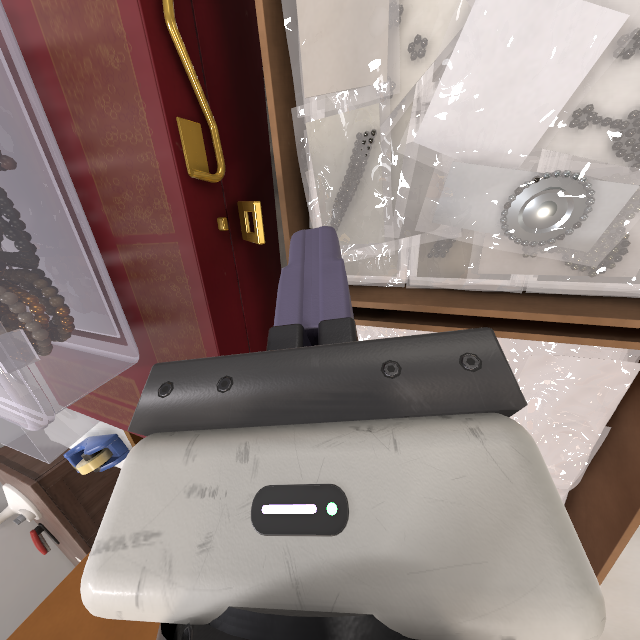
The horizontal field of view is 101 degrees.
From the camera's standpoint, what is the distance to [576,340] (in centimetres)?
14.0

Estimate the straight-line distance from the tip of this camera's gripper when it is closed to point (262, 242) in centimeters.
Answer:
6.1

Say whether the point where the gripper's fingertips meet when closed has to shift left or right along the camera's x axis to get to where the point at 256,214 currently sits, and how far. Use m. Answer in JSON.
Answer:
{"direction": "left", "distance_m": 0.040}

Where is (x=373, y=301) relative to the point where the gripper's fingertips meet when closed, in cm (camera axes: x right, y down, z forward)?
(3.5, 1.7, 4.5)

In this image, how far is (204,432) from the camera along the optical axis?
6.5cm

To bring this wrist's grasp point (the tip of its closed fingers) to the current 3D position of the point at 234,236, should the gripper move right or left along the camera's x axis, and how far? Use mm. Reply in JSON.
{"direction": "left", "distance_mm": 61}

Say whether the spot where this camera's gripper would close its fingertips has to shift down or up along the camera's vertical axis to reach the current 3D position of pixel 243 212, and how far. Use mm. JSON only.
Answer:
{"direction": "up", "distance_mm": 44}

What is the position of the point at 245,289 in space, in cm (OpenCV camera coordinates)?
(-5.9, -2.4, 20.6)

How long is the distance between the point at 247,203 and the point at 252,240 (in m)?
0.023

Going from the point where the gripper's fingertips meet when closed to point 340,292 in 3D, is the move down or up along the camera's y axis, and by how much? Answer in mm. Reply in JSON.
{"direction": "down", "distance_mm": 20}

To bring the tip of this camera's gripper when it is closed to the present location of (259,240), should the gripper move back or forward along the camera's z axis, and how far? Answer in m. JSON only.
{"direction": "forward", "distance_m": 0.041}

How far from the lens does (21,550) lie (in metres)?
1.263

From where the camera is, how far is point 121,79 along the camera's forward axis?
122mm

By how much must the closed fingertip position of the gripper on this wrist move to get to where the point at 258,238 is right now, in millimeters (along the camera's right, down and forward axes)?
(-40, -23, 41)

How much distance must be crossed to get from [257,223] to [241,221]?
28 millimetres

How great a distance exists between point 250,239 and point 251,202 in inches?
1.01

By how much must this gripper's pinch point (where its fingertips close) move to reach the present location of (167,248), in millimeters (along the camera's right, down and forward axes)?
(-91, -13, 27)

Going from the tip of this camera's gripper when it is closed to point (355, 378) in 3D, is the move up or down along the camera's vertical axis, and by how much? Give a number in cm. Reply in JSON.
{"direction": "down", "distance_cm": 4.4}

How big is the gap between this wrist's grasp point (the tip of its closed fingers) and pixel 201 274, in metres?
0.082

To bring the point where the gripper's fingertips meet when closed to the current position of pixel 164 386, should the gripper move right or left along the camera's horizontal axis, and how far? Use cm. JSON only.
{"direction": "left", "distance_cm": 4.4}
